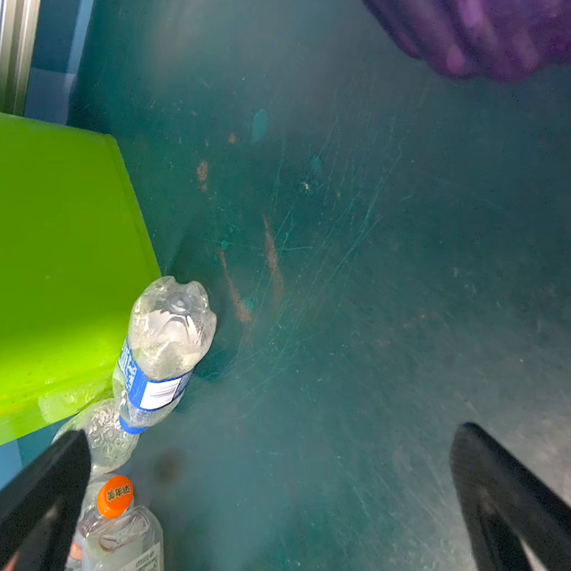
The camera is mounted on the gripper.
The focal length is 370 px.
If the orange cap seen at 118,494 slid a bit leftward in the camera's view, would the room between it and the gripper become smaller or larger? Larger.
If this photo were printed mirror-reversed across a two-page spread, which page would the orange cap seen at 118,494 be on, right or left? Right.
